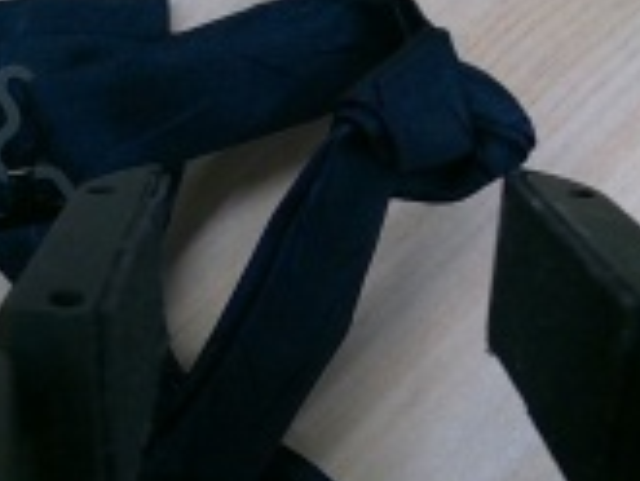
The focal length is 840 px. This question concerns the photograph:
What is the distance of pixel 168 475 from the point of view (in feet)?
0.388

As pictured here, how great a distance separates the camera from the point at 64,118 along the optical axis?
118 mm

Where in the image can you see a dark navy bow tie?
[230, 79]

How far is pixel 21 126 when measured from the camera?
0.380ft

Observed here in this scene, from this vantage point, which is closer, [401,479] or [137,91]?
[137,91]

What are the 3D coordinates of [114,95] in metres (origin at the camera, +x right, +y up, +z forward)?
(-0.029, 0.021, 0.118)

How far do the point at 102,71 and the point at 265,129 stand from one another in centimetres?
2.6

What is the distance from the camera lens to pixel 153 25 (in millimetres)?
142

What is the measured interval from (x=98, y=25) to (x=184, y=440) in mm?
69

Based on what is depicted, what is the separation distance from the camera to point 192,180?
0.143 meters

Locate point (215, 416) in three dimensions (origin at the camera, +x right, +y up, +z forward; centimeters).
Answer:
(-1.4, -2.4, 11.5)

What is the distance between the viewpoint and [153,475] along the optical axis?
11.8 centimetres

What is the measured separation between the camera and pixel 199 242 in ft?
0.466

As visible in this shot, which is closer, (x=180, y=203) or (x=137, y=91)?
(x=137, y=91)

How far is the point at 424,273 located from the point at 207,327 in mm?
38

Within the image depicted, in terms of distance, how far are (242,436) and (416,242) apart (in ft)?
0.156

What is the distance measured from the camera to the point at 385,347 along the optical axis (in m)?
0.143
